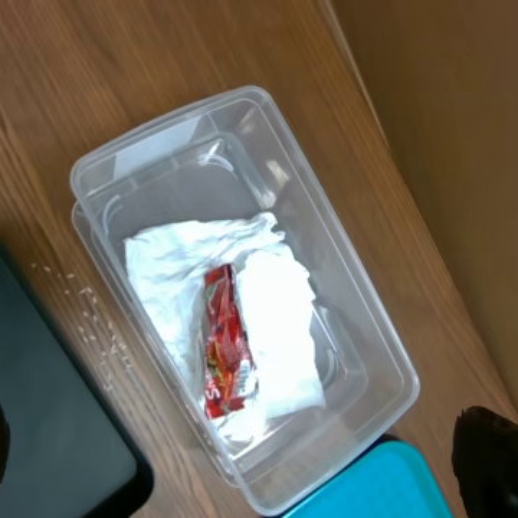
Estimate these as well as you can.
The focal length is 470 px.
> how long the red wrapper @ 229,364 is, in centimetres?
13.0
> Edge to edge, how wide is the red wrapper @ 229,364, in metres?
0.038
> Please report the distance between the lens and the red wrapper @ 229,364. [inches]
16.3
